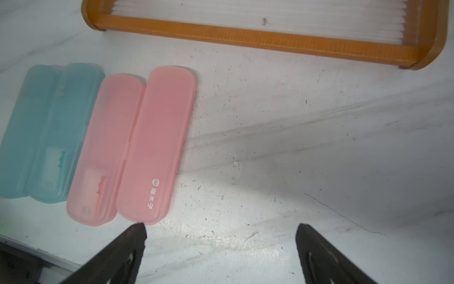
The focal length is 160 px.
Along the gripper's pointing direction, would the teal case located at (45, 134) lie beyond a 30 centimeters advance? Answer yes or no.
no
How far to the side of the end effector does the teal case located at (45, 134) lie? [centimetres]
Approximately 29 centimeters left.
